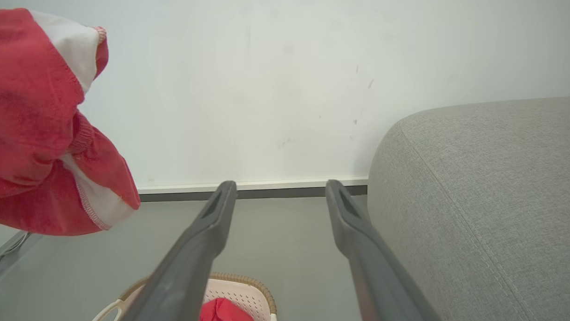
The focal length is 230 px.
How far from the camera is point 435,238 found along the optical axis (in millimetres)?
250

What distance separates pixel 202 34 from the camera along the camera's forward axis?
527 millimetres

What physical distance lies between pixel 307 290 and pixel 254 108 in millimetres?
465

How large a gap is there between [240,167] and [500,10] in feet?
2.28

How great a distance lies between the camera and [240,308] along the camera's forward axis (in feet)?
1.39

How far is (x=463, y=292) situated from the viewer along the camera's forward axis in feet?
0.65

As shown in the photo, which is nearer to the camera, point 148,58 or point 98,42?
point 98,42

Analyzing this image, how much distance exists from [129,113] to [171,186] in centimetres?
26.7

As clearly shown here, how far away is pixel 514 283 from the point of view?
16.6 centimetres

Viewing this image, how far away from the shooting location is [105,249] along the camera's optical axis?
27.48 inches

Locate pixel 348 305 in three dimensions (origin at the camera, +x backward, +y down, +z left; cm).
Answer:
(-45.2, 31.0, -13.5)

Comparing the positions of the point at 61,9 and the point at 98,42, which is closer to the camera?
the point at 98,42

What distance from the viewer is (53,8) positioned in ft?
1.73

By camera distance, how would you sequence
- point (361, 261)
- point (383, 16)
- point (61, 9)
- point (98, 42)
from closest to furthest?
point (361, 261), point (98, 42), point (383, 16), point (61, 9)

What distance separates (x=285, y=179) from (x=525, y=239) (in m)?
0.57

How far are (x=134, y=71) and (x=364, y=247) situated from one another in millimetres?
707

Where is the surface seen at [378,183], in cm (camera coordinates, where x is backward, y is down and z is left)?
(-42.5, 4.3, -17.9)

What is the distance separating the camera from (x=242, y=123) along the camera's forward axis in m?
0.63

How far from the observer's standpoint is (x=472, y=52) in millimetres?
470

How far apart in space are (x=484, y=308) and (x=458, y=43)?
1.657ft

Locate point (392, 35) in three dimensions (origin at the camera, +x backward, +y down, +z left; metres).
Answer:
(-0.478, -0.256, -0.221)

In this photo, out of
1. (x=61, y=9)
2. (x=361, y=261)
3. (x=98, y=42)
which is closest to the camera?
(x=361, y=261)

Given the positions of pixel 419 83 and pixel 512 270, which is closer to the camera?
pixel 512 270
